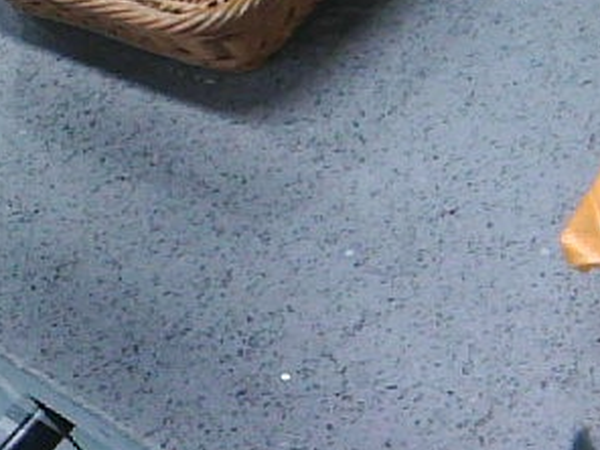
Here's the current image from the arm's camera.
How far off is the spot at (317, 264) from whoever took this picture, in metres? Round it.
0.42m
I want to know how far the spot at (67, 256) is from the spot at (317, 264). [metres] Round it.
0.12m
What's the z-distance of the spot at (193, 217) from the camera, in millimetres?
451mm
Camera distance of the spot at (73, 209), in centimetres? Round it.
47cm
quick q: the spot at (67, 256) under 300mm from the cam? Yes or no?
no
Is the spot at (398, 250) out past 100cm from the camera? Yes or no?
no
